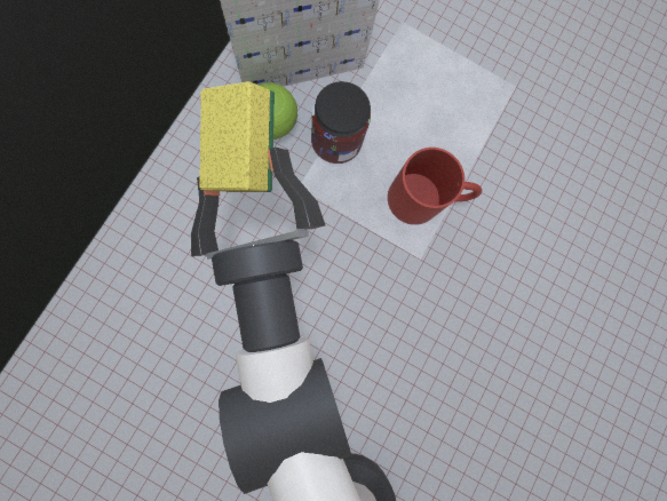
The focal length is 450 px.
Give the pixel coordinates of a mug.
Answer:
(428,185)

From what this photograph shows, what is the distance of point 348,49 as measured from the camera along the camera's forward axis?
2.007 feet

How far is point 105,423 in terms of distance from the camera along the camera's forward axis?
1.894 ft

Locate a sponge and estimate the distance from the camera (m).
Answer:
[236,137], 0.399 m

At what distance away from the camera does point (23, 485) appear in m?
0.56

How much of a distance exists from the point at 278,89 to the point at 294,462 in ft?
1.47

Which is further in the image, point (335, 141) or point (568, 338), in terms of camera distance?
point (568, 338)

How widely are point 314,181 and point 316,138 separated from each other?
69 mm

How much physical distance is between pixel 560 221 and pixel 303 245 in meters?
0.38

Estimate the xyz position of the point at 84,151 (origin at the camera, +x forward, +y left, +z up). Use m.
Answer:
(1.048, 0.588, 0.234)

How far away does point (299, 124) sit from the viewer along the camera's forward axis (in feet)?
2.14

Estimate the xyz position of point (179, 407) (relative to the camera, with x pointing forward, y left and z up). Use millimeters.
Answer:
(586, 201, -204)

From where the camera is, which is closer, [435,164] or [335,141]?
[335,141]

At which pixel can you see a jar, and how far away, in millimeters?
(340, 121), 543 millimeters

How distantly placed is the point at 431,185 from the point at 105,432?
1.796 ft

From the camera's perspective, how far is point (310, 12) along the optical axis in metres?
0.51

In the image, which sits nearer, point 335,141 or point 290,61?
point 335,141

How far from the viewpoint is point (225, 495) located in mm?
575

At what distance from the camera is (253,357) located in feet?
1.25

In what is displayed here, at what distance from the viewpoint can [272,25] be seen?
20.35 inches
